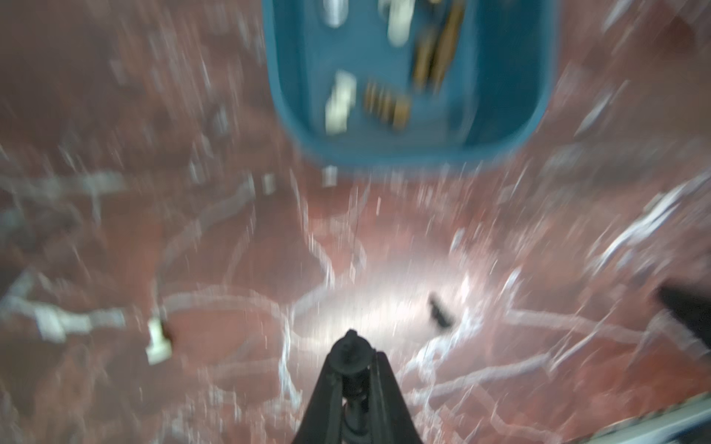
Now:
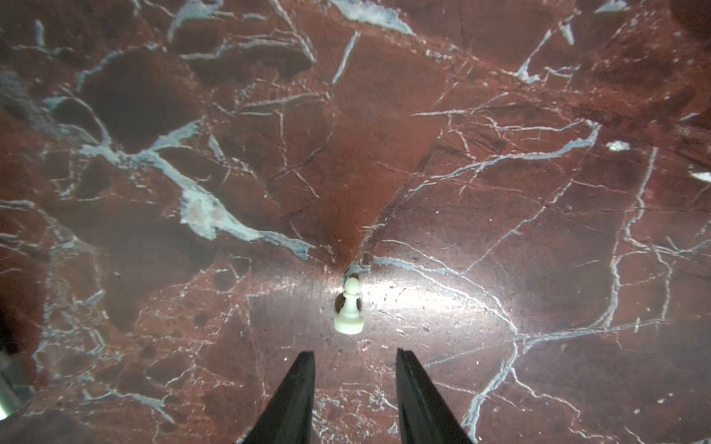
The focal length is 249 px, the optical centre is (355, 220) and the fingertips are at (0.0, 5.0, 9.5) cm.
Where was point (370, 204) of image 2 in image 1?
[146, 270]
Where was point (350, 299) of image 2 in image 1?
[153, 333]
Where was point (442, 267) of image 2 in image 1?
[208, 286]
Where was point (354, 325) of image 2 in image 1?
[164, 349]
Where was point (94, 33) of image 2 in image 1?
out of view
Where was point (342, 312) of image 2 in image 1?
[150, 343]
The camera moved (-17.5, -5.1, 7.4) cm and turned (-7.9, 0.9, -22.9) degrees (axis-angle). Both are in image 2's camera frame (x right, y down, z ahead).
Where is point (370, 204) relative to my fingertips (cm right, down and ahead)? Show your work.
Same point in image 1: (146, 270)
Lens distortion: small
Corrected for the turn = (146, 270) rotated by (7.9, -0.9, 22.9) degrees = (142, 149)
Disparity in x = 142 - 370 = -228 px
Pixels from centre = 142 - 355 = -213 px
Depth = (focal length * move right - pixels from centre * move ahead) / disparity = (249 * (-17.5) - (-213) * 7.4) / (-228) = (-4357.5 - (-1576.2)) / (-228) = -2781.3 / (-228) = 12.2 cm
Right of the camera = (x - centre x) * depth / focal length = (370 - 355) * 12.2 / 249 = 0.7 cm
Down from the camera = (y - centre y) * depth / focal length = (204 - 220) * 12.2 / 249 = -0.8 cm
From the fingertips = (right, down, depth) - fingertips = (0.7, -0.8, 12.2) - (0.0, 5.0, 9.5) = (0.7, -5.8, 2.7) cm
Between the fingers? no
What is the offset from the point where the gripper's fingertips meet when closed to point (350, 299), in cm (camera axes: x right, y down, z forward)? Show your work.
Same point in image 1: (153, 333)
Lens distortion: small
Corrected for the turn = (153, 333) rotated by (7.9, -0.9, 22.9) degrees = (131, 211)
Disparity in x = 131 - 350 = -219 px
Pixels from centre = 131 - 355 = -224 px
Depth = (focal length * move right - pixels from centre * move ahead) / disparity = (249 * (-17.5) - (-224) * 7.4) / (-219) = (-4357.5 - (-1657.6)) / (-219) = -2699.9 / (-219) = 12.3 cm
Right of the camera: about -0.2 cm
Down from the camera: about 3.7 cm
From the fingertips = (right, down, depth) - fingertips = (-0.2, 3.7, 12.3) - (0.0, 5.0, 9.5) = (-0.2, -1.3, 2.8) cm
Between the fingers? no
